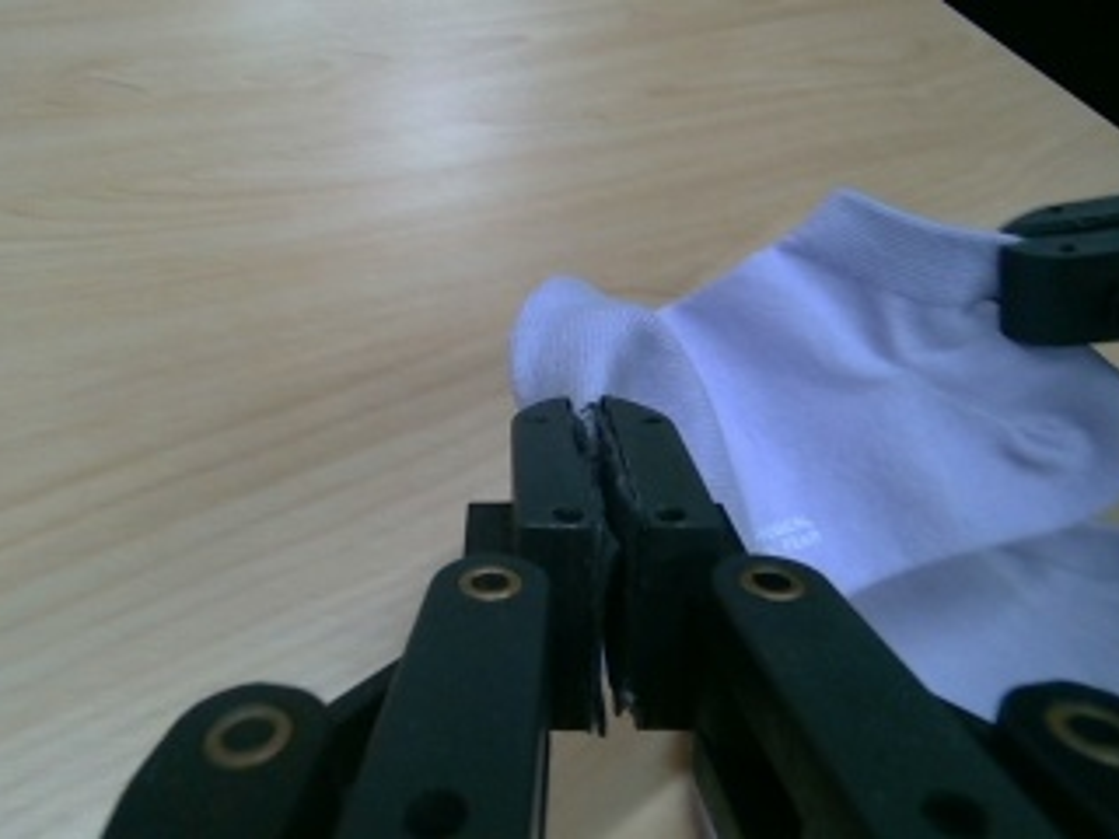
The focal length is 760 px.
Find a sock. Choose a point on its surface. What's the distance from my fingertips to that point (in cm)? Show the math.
Where the fingertips would meet: pixel (572, 470), depth ~ 11.4 cm
Sock: pixel (907, 442), depth ~ 17.3 cm
Forward = object depth - fingertip depth = 17.3 - 11.4 = 5.9 cm
Right of the fingertips ~ 8.2 cm
Down from the fingertips ~ -0.2 cm
Total distance = sqrt(forward**2 + right**2 + down**2) = sqrt(5.9**2 + 8.2**2 + (-0.2)**2) = 10.1 cm
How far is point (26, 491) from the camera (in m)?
0.186
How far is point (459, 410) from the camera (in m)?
0.226
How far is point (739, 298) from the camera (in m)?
0.186
